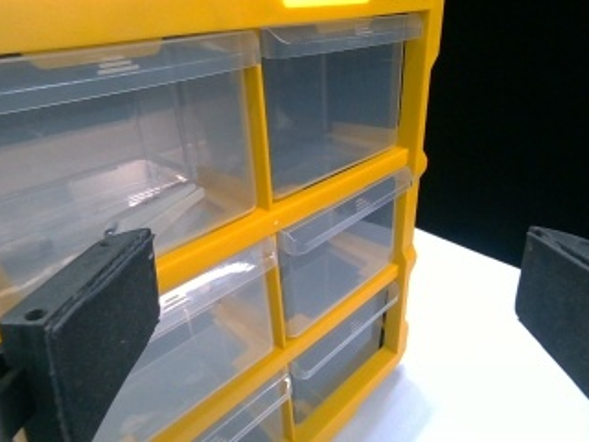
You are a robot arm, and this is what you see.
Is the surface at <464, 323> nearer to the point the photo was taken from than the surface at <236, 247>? No
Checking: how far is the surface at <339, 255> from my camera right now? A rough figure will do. 26 centimetres
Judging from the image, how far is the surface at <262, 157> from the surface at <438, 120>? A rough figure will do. 106 centimetres
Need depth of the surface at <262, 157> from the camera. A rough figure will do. 19 centimetres
